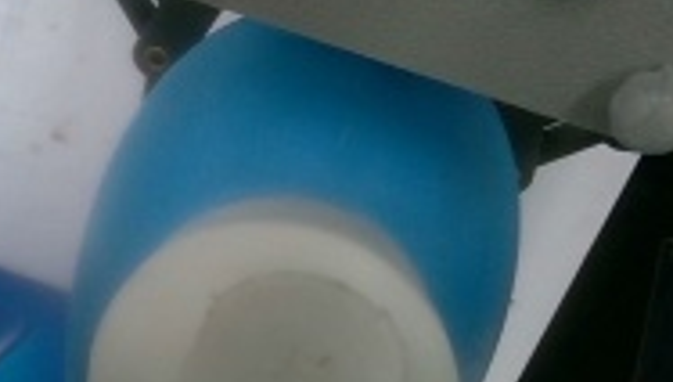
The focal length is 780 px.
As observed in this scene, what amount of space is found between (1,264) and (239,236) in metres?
0.366

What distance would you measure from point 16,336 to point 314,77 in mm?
289

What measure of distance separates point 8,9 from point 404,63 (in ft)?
1.118

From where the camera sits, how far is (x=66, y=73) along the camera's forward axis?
0.362 metres

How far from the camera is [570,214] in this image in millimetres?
395

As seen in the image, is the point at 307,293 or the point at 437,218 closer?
the point at 307,293

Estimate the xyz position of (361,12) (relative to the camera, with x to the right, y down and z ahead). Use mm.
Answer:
(2, -14, 62)

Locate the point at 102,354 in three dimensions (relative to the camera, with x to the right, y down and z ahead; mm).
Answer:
(-18, 12, 57)

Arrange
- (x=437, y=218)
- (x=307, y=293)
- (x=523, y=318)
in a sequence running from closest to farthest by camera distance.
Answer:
(x=307, y=293), (x=437, y=218), (x=523, y=318)

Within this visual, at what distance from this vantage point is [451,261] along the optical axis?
0.076m

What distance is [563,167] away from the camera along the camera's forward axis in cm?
39.0

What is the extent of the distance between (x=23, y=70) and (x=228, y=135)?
0.325m

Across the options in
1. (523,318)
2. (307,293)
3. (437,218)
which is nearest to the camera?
(307,293)

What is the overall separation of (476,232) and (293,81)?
23 mm

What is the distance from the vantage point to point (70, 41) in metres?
0.359

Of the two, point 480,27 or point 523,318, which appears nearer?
point 480,27

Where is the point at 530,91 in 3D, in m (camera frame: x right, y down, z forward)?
(0.014, -0.007, 0.062)

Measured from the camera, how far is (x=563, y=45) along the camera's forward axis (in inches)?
2.35

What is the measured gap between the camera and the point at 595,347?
0.503m

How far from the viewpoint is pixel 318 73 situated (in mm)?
77

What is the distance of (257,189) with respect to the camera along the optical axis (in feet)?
0.221
